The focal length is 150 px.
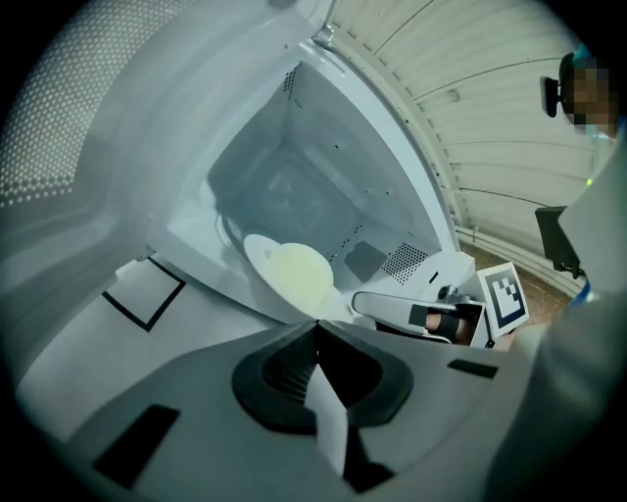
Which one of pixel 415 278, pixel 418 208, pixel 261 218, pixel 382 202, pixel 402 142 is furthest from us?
pixel 261 218

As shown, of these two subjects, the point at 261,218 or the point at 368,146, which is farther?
the point at 261,218

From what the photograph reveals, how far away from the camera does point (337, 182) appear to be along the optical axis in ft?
1.069

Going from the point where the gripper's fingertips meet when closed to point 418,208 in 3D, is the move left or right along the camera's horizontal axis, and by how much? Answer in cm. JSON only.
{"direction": "right", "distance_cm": 11.9}

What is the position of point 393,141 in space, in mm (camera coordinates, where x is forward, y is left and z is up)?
(107, -71, 98)

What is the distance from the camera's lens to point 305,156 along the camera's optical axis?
29.8 centimetres

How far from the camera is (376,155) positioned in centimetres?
13.3

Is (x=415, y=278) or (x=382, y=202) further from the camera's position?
(x=382, y=202)

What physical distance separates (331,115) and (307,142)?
13.0 cm

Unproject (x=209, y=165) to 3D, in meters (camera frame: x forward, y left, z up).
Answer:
(0.100, 0.089, 0.071)

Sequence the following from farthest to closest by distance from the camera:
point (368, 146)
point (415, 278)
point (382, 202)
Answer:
point (382, 202)
point (415, 278)
point (368, 146)

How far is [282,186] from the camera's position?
1.107ft

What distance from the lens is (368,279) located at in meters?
0.270

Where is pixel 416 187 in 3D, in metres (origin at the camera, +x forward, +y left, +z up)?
(0.131, -0.107, 0.065)

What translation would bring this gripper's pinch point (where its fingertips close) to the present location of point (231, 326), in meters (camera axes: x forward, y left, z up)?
(0.014, 0.089, -0.022)

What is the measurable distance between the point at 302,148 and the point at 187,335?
0.339 meters

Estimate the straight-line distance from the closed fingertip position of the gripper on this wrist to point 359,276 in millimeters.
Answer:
203

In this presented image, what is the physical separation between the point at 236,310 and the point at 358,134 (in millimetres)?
224

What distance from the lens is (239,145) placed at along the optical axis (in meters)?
0.147

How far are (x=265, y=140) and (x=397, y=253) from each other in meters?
0.302

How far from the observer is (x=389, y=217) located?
26.6 cm

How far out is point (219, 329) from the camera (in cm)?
11.2

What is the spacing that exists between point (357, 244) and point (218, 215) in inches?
11.76

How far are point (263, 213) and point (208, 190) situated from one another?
0.634ft

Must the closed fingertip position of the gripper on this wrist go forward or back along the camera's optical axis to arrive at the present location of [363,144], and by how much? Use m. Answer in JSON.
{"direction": "forward", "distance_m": 0.023}

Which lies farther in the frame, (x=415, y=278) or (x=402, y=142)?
(x=415, y=278)

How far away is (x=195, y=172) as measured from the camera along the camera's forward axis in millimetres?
87
